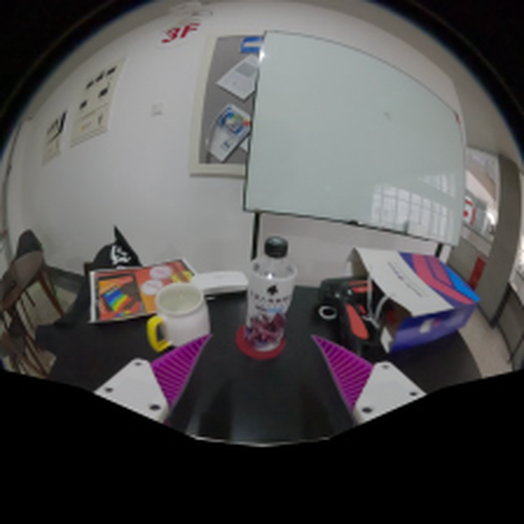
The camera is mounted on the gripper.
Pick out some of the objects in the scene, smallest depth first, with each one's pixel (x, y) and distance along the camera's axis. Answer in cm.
black cap: [277, 246], 25.1 cm
clear plastic bottle: [272, 277], 25.7 cm
purple and white box: [431, 302], 32.0 cm
red round coaster: [242, 342], 34.2 cm
white mug: [181, 309], 35.4 cm
colorful magazine: [115, 293], 39.2 cm
black and red tool: [342, 298], 39.4 cm
white handheld device: [214, 281], 44.5 cm

